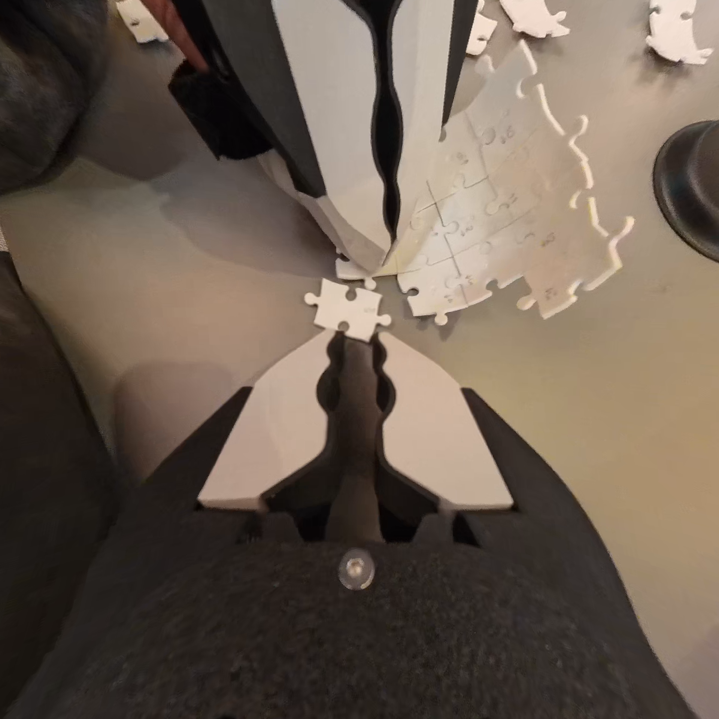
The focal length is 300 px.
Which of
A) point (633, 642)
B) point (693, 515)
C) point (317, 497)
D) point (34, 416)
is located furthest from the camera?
point (693, 515)

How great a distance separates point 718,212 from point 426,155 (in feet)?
0.533

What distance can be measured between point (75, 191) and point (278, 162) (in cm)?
11.6

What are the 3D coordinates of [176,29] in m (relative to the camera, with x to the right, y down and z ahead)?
(-0.048, -0.087, 0.080)

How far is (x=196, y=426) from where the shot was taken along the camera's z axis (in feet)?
0.444

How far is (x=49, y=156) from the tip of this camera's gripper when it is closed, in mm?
172

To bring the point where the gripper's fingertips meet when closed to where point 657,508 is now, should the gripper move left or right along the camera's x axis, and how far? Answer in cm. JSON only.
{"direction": "right", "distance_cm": 13.9}

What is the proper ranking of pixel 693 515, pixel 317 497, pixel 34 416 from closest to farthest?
pixel 317 497 → pixel 34 416 → pixel 693 515

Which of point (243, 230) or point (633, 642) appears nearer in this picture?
point (633, 642)

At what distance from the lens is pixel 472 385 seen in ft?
0.477

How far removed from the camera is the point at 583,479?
0.460 ft

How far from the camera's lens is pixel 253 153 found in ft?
0.313

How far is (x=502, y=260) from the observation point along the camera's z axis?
128mm

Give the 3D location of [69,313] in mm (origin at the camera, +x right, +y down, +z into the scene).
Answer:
(-135, -21, 141)

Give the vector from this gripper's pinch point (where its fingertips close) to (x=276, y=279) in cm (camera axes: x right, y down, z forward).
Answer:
(-4.0, -2.9, 0.6)

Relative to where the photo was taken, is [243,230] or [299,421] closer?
[299,421]

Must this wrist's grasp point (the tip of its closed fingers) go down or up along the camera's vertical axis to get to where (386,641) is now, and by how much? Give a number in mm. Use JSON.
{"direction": "down", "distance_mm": 49}

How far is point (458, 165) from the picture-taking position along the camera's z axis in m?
0.134

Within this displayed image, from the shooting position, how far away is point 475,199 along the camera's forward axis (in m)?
0.134

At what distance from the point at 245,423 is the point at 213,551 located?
0.031 m

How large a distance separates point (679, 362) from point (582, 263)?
10.9 cm

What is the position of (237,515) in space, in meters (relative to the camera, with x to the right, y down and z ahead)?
(-0.024, 0.031, 0.060)

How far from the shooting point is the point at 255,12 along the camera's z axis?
0.199 ft

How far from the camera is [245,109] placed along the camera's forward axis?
0.074 metres

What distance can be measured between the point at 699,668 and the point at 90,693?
0.220 metres

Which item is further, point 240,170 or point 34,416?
point 240,170

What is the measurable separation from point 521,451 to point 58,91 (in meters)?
0.231
